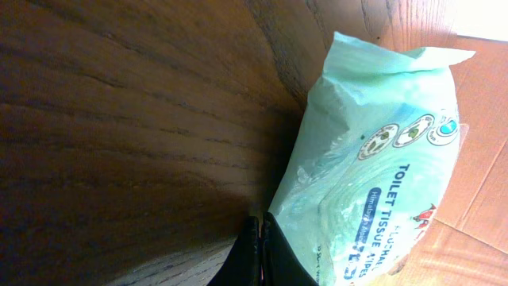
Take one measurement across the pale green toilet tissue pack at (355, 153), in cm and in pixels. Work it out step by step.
Physical span ≈ 5.9 cm
Endpoints: (299, 134), (446, 185)
Span in the image = √((446 - 299)² + (185 - 134)²) = 156 px
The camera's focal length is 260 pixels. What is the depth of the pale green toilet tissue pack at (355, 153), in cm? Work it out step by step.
Distance from the camera = focal length · physical span / span in the image = 260 · 5.9 / 156 = 9.8 cm
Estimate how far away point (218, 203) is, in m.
0.08
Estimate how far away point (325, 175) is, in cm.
9.1
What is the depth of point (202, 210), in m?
0.07
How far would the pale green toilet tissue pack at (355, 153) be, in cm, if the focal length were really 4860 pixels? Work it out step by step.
Distance from the camera = focal length · physical span / span in the image = 4860 · 5.9 / 156 = 183.8 cm
